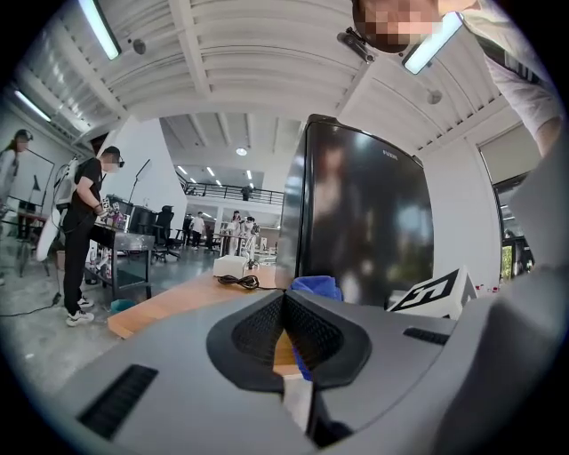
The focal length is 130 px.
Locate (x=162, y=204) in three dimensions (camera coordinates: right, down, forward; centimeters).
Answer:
(-356.1, -62.0, 315.0)

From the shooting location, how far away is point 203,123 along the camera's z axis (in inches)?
196.49

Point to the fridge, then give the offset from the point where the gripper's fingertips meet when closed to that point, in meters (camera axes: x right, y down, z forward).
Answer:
(364, 223), offset (0.148, -0.058, 0.124)

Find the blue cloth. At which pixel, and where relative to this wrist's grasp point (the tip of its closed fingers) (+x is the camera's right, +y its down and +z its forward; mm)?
[316, 287], offset (40, 36, 72)

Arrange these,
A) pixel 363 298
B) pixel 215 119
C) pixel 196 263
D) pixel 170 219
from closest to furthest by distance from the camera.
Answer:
pixel 363 298 → pixel 170 219 → pixel 196 263 → pixel 215 119

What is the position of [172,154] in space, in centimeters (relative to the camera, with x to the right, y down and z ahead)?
(-612.8, -396.3, 563.0)

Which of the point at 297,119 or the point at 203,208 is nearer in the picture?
the point at 297,119

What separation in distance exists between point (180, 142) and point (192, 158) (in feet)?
4.379

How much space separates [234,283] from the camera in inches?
20.08

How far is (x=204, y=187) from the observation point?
6.302m

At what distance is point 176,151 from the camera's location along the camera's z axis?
18.682 feet

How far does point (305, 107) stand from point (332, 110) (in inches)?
16.14

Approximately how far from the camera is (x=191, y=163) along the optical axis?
601.4cm

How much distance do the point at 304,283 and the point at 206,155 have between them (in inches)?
319.82

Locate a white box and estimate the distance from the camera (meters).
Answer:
(229, 266), 0.602 meters

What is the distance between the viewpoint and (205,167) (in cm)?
630.4

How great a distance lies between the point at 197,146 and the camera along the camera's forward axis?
590.3cm

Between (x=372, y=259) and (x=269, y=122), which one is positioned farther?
(x=269, y=122)

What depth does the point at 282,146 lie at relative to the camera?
20.978 feet

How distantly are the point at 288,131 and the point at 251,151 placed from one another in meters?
2.177
